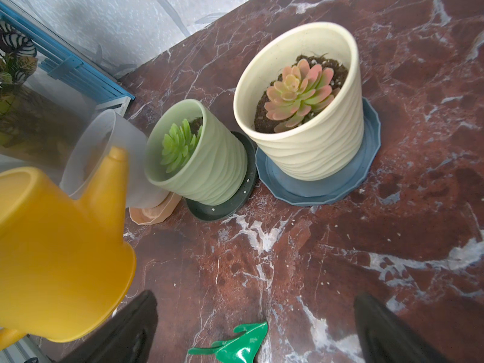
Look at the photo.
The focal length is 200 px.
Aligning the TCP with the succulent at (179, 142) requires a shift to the left.
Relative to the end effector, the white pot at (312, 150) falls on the right.
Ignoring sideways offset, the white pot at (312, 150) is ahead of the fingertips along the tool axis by 9.5 cm.
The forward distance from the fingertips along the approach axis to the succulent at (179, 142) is 16.4 cm.
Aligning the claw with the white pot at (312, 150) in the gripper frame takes 4.5 cm to the right and 3.7 cm up.
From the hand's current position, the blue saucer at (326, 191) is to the right.
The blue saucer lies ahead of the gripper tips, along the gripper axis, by 12.9 cm.
